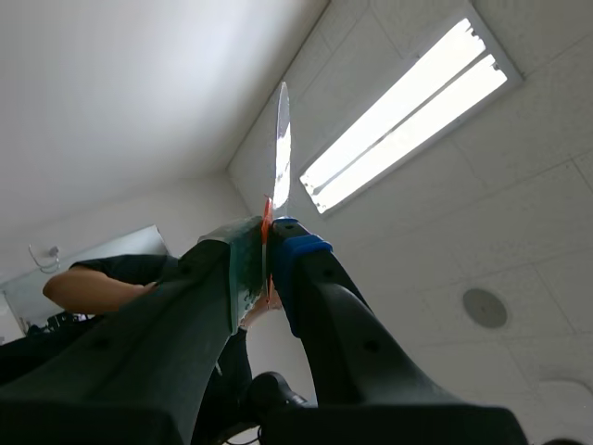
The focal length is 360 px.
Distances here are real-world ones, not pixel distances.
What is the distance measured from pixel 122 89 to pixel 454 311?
63.73 inches

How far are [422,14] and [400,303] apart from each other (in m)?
1.23

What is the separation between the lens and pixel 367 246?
179.6 cm

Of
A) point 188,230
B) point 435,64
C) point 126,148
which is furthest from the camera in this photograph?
point 188,230

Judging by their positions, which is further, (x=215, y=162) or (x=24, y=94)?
(x=215, y=162)

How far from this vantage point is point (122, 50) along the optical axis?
122.8 centimetres

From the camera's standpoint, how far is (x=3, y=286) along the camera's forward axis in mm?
1977

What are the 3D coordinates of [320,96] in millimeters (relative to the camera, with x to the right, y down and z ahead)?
(84, -581, 1700)

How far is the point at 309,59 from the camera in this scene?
5.480 feet

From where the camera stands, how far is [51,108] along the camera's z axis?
1.30m

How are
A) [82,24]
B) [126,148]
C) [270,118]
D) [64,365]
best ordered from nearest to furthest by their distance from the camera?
1. [64,365]
2. [82,24]
3. [126,148]
4. [270,118]

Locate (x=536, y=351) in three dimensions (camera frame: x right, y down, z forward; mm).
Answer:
(852, 479, 1303)

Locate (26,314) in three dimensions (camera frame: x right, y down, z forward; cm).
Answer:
(-156.9, 53.6, 203.2)

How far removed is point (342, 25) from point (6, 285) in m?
2.21

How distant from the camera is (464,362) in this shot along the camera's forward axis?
1571 millimetres

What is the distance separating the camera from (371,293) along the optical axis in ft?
6.23

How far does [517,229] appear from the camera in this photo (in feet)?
3.92

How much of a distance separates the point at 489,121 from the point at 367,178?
59.2cm

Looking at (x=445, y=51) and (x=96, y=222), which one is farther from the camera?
(x=96, y=222)

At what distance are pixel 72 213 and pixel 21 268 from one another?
39.8 centimetres

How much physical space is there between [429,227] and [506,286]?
349 millimetres

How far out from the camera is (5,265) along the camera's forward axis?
6.491ft

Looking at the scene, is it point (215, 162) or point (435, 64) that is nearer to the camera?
point (435, 64)
